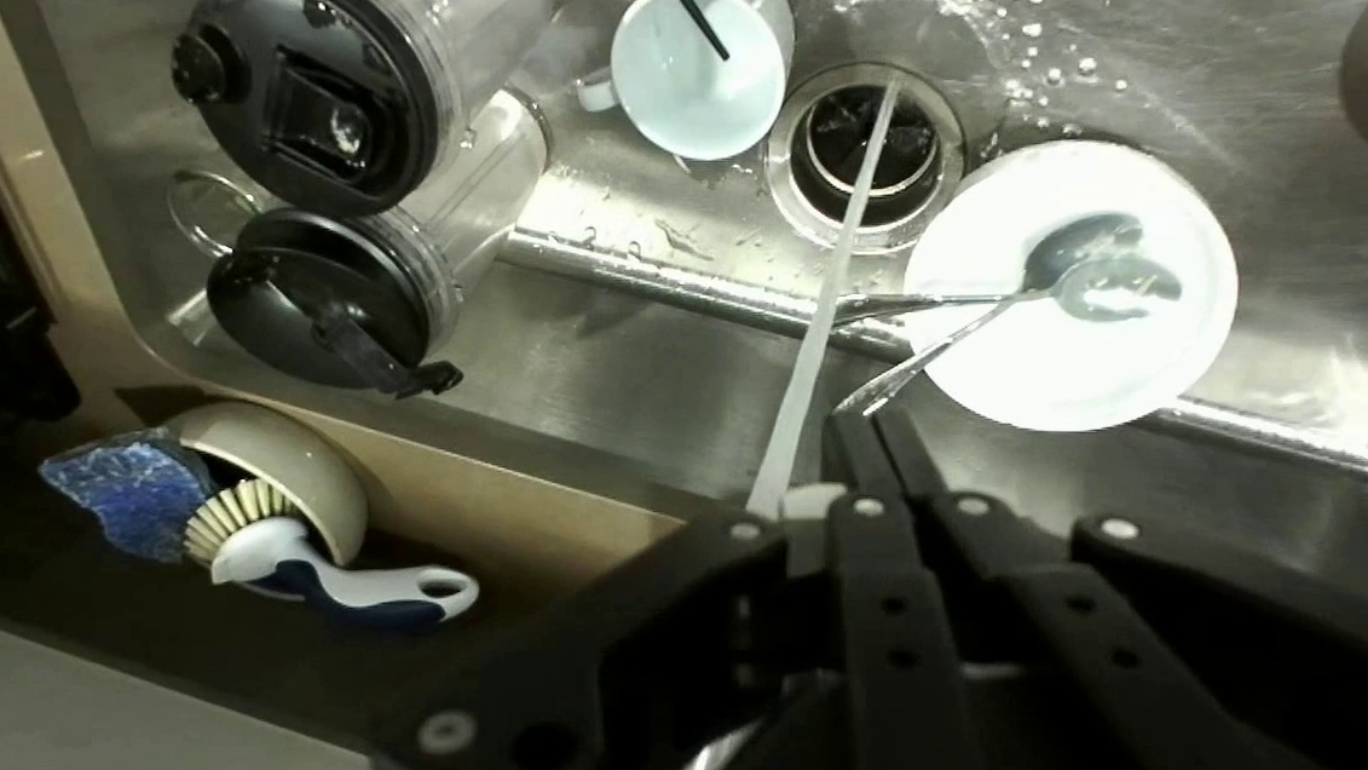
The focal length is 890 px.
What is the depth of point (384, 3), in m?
0.33
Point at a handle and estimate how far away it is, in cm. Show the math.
Location: (386, 598)
Edge pixels: (225, 541), (461, 612)
Apparent size = sqrt((461 - 225)^2 + (612 - 541)^2) = 246 px
True size: about 13.1 cm
Distance from the camera = focal length * true size / apparent size = 890 * 13.1 / 246 = 47.4 cm
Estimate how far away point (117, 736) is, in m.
0.51
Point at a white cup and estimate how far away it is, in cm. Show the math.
Location: (697, 99)
Edge pixels: (624, 15), (783, 95)
Apparent size = sqrt((783 - 624)^2 + (95 - 15)^2) = 178 px
True size: about 8.8 cm
Distance from the camera = focal length * true size / apparent size = 890 * 8.8 / 178 = 44.0 cm
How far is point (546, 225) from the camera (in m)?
0.61
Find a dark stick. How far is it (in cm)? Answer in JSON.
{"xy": [719, 47], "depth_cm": 43.6}
